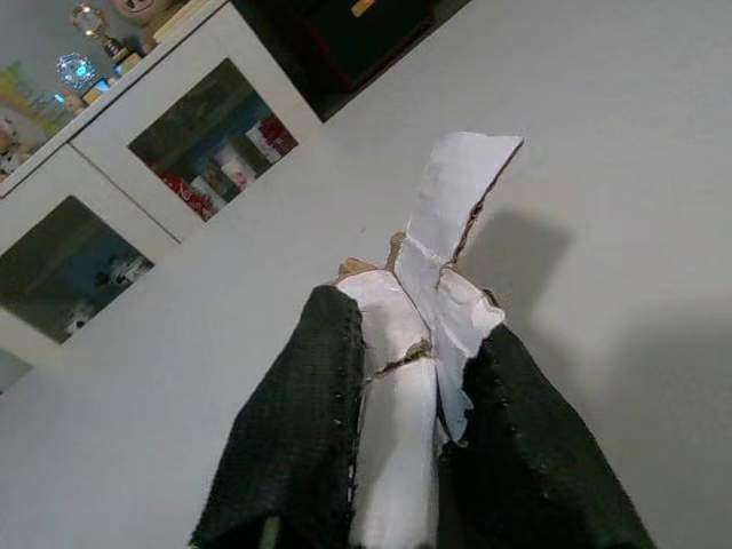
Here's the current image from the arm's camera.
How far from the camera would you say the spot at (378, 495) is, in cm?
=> 6.4cm
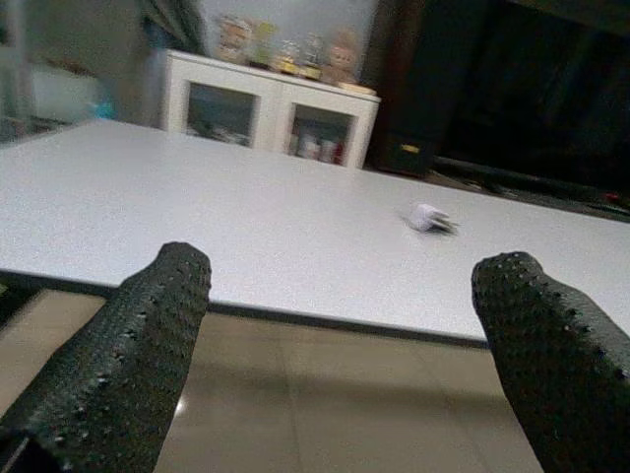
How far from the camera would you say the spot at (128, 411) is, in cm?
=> 5.9cm
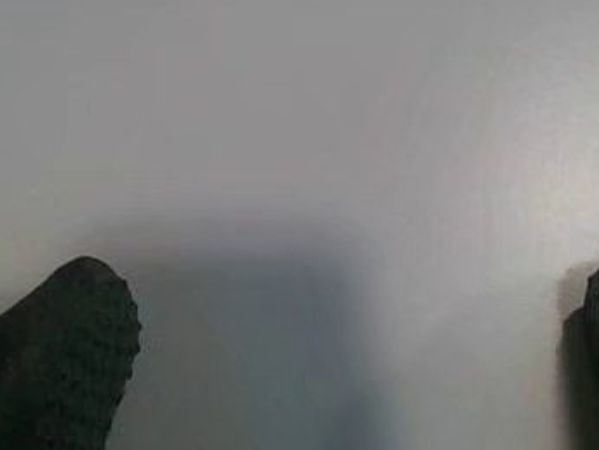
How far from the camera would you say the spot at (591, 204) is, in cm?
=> 11.2cm
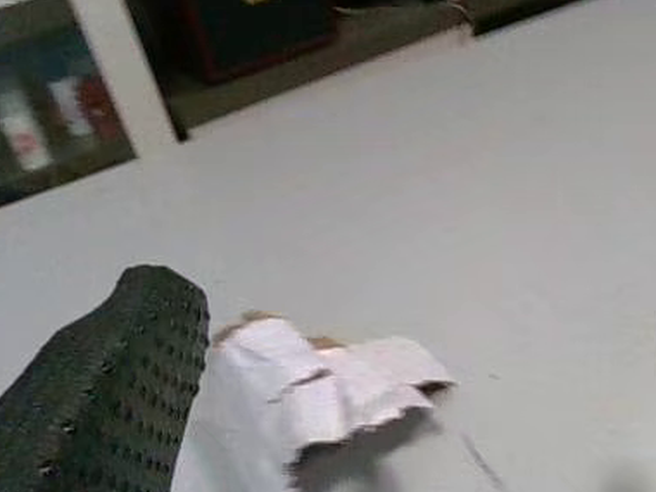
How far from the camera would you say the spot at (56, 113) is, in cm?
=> 99.1cm
